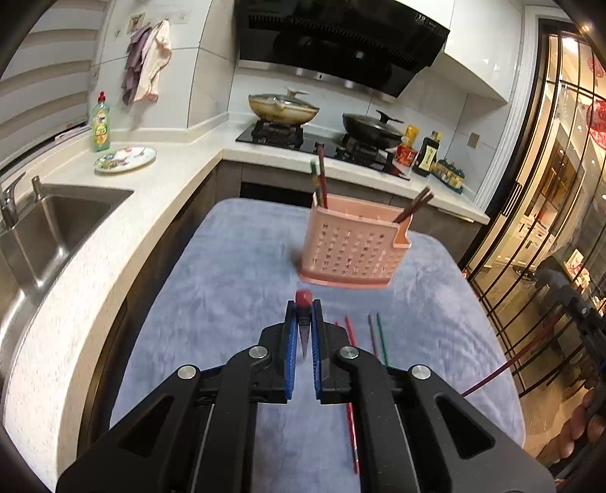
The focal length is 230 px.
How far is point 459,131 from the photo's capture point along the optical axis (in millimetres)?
1155

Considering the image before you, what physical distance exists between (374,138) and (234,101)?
31.24 inches

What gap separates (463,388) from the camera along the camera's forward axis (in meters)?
0.27

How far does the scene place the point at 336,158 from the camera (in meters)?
0.86

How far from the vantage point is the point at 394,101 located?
1057 mm

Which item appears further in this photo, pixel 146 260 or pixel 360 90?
pixel 360 90

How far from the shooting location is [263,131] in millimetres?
908

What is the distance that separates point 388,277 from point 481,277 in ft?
3.43

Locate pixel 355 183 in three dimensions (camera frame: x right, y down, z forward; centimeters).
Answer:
(19.0, -23.1, 82.7)

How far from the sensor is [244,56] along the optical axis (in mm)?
861

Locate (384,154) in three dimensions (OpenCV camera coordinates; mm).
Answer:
(429, -481, 1115)

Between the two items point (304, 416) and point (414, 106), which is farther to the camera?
point (414, 106)

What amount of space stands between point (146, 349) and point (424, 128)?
163.8 centimetres

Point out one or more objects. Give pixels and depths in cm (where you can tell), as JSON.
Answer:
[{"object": "dish-soap bottle", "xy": [101, 123]}, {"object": "sink", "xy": [45, 228]}, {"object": "red chopstick", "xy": [304, 300]}, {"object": "pink perforated utensil basket", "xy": [352, 248], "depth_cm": 36.9}, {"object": "blue-grey mat", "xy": [235, 273], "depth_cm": 38.7}]

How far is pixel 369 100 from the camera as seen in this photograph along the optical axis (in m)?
1.11

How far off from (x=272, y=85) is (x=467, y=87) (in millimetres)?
1180

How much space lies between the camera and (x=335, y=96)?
1.09 m

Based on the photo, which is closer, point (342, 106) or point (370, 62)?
point (370, 62)
